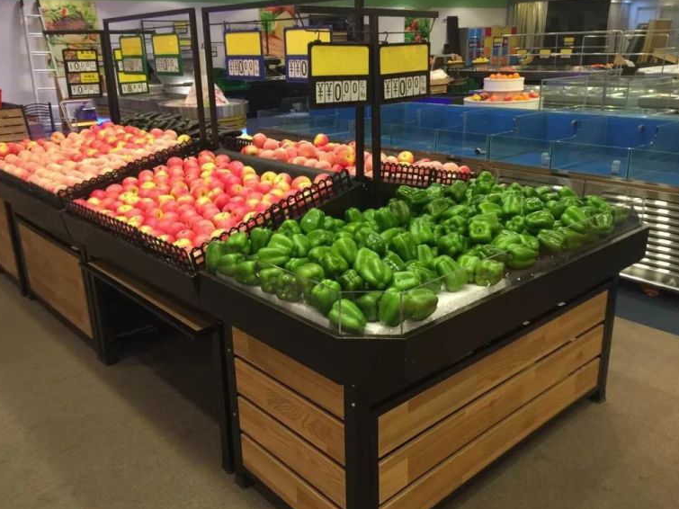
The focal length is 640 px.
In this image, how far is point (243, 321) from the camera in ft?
7.39

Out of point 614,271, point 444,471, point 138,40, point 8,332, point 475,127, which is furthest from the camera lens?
point 475,127

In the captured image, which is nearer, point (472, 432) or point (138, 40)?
point (472, 432)

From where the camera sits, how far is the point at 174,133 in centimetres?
472

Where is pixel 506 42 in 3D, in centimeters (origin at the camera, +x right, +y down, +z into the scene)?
(542, -687, 2064)

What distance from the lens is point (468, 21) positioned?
20.3 meters

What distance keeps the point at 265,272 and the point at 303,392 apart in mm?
427

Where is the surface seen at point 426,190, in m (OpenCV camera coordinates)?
(0.41, -0.30, 3.01)

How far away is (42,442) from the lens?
2.98 meters

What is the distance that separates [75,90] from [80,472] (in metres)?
3.44

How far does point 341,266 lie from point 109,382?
1.97m

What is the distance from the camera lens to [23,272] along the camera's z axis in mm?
4683

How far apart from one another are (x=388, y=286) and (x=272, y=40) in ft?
46.6

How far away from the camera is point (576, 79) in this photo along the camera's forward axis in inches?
286

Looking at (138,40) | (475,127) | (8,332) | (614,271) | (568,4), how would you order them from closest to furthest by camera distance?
1. (614,271)
2. (8,332)
3. (138,40)
4. (475,127)
5. (568,4)

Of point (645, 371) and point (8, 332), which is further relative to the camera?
point (8, 332)

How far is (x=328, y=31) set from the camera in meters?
3.20

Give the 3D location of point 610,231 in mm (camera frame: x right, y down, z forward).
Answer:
(1187, -101, 2801)

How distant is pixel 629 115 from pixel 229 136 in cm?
375

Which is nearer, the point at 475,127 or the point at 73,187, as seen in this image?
the point at 73,187

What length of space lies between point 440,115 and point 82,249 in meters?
4.77

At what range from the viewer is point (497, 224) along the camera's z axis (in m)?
2.58

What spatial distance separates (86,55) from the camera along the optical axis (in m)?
5.16
